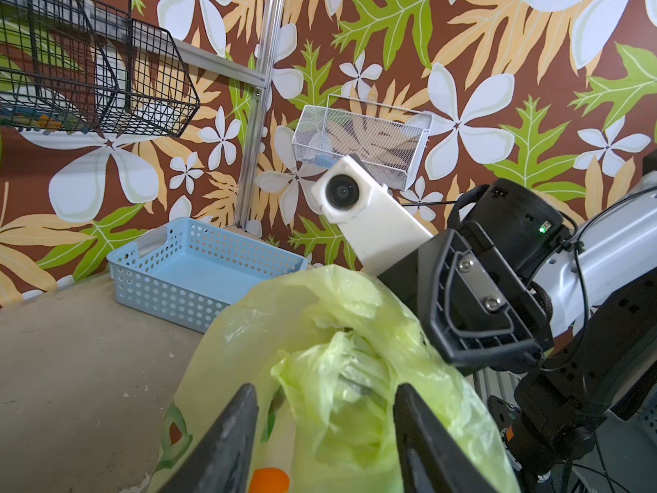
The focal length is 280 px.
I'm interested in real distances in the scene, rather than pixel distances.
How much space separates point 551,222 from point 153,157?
2.110 feet

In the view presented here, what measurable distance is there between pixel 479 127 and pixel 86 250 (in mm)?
805

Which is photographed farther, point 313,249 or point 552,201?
point 313,249

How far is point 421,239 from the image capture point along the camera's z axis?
6.84 inches

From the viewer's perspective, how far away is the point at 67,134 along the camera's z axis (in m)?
0.414

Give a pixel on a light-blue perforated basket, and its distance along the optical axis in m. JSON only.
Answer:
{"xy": [197, 273], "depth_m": 0.586}

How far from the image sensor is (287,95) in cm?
73.5

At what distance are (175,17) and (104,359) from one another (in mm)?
541

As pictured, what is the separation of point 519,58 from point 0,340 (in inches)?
36.59

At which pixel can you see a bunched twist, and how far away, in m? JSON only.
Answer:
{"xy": [343, 375], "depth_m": 0.105}

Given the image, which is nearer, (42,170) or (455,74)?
(42,170)

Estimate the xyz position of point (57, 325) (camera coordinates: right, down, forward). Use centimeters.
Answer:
(-39.5, 10.8, 39.9)

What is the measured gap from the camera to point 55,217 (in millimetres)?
441

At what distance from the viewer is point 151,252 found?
0.523 metres

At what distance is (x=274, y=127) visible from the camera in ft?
2.549

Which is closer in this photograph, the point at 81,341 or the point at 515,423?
the point at 81,341

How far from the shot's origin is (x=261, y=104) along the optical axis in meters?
0.752

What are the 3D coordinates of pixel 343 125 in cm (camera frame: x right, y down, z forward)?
(3.8, -28.7, 69.4)

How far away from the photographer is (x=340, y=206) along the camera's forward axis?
0.184 metres
